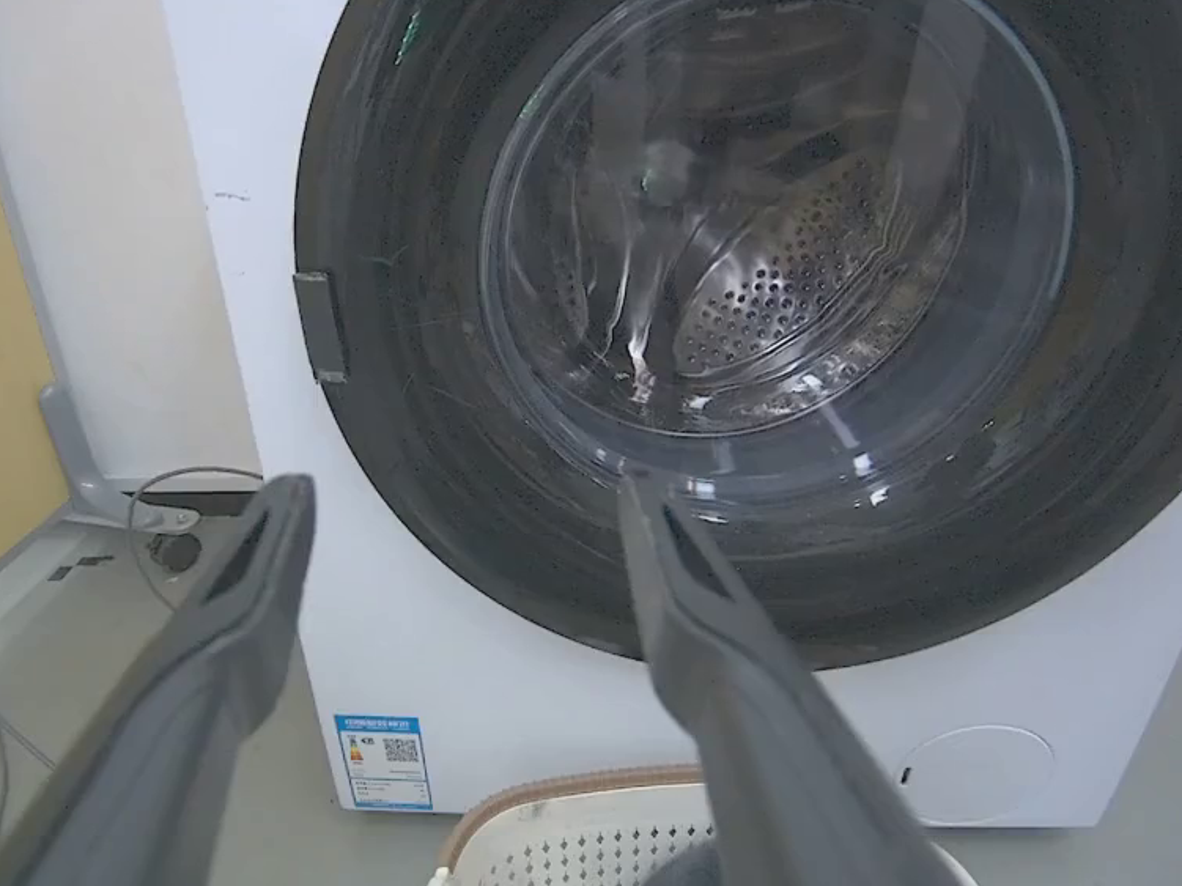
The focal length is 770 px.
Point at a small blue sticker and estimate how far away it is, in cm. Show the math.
Location: (381, 743)
Endpoints: (344, 768), (424, 758)
Size in the image = √((424 - 344)² + (768 - 758)²) = 81 px
Real size ≈ 7.0 cm
Depth = focal length × real size / size in the image = 770 × 7.0 / 81 = 66.5 cm
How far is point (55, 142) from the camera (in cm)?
97.2
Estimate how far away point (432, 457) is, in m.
0.46
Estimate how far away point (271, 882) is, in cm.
64.9
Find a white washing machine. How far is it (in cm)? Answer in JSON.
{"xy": [814, 205], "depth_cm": 45.0}
